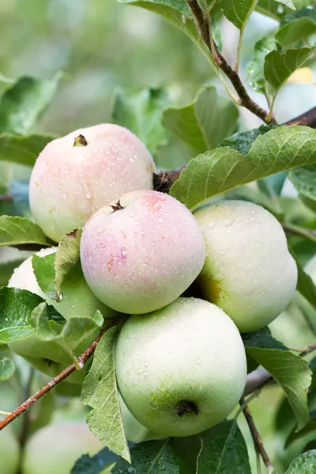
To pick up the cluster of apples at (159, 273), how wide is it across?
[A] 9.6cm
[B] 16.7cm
[B]
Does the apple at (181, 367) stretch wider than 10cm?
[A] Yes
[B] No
[B]
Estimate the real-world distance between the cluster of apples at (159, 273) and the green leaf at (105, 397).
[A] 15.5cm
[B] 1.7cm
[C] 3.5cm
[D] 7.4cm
[D]
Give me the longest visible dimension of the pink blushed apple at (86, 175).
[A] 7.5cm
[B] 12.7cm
[A]
